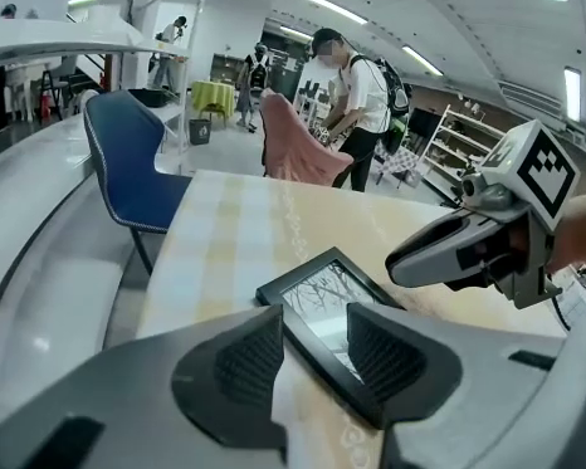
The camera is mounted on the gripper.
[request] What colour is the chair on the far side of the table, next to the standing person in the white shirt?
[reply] That chair is pink.
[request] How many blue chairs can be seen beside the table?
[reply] There is one blue chair beside the table.
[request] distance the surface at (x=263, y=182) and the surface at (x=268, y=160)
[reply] around 110.5 centimetres
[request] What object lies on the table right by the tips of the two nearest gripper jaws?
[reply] A rectangular picture frame lies by the tips of the jaws.
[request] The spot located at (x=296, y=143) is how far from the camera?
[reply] around 113.8 centimetres
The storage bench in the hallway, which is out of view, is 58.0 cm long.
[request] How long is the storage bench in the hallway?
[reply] The storage bench in the hallway is 58.0 cm long.
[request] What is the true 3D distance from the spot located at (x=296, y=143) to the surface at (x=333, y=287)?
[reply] around 114.3 centimetres
